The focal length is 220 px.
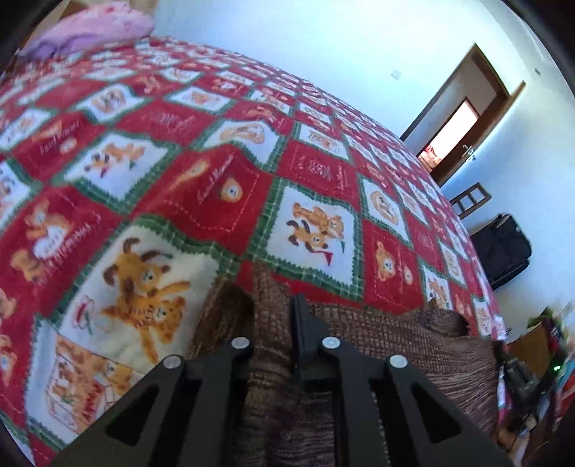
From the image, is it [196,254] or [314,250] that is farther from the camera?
[314,250]

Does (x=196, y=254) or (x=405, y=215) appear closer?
(x=196, y=254)

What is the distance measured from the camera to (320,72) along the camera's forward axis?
56.66 inches

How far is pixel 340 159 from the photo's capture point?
274 mm

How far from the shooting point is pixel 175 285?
0.101 m

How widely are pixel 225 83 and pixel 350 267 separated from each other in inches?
15.63

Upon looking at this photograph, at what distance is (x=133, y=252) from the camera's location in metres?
0.096

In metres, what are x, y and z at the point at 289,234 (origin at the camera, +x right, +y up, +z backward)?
(0.006, 0.007, -0.156)

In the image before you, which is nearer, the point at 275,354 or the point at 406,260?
the point at 275,354

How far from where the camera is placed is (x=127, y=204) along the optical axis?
0.117 metres

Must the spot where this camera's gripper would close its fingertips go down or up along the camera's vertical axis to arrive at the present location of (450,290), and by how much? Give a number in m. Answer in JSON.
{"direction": "down", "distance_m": 0.032}

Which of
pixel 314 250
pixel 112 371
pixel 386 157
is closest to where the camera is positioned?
pixel 112 371

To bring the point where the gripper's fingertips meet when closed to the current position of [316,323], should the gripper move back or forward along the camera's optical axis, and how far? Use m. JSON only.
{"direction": "back", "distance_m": 0.035}

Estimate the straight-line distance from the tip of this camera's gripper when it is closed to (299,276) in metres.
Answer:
0.021

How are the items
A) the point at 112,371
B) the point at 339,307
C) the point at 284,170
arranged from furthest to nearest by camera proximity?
the point at 284,170 → the point at 339,307 → the point at 112,371

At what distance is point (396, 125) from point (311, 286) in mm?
2267

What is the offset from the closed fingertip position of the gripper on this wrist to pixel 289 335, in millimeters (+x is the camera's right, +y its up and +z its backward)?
(4, -6, 39)

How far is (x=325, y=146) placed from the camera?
28.5 centimetres

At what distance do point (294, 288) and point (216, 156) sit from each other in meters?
0.116

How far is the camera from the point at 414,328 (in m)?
0.142

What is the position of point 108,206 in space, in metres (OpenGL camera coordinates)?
(-0.113, 0.025, -0.109)

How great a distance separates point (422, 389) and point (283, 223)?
135mm

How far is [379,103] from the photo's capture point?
1.578 meters

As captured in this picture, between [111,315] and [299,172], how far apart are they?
197 mm

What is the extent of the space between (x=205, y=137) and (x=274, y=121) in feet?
0.388

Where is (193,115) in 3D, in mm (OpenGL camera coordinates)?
(-105, 154, -214)

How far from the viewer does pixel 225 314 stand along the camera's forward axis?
9.9 centimetres
